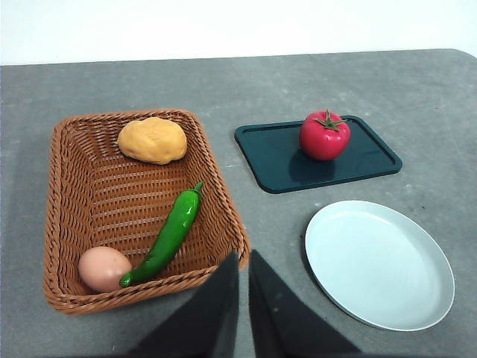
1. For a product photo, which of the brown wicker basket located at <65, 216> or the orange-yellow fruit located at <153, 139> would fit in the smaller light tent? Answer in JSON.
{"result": "the orange-yellow fruit"}
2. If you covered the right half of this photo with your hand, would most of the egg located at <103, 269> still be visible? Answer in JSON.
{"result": "yes"}
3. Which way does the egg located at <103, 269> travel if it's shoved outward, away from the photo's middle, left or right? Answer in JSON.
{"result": "left"}
